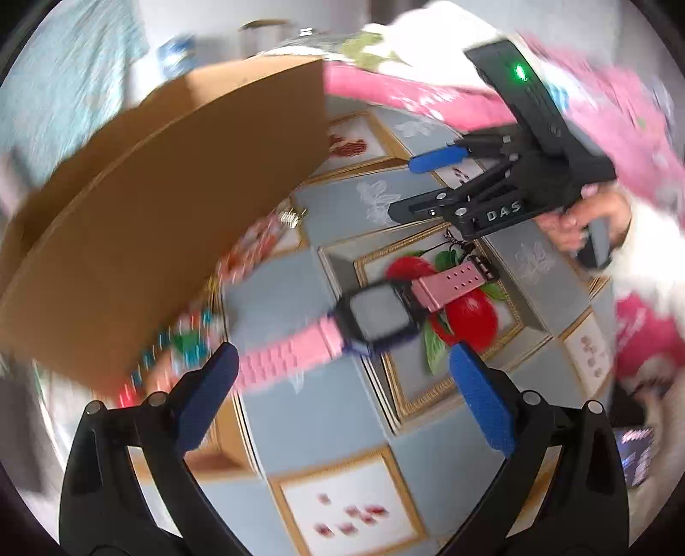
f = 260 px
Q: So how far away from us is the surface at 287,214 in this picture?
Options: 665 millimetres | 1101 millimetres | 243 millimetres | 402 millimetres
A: 243 millimetres
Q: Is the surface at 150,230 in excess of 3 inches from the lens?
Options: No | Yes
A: Yes
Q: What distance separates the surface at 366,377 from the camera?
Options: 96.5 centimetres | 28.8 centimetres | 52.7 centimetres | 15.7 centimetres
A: 15.7 centimetres
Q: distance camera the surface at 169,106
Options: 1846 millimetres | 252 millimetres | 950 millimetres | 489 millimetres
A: 252 millimetres
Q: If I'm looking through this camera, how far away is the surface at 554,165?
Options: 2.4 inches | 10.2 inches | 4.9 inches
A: 4.9 inches
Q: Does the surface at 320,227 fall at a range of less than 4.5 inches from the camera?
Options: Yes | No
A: No
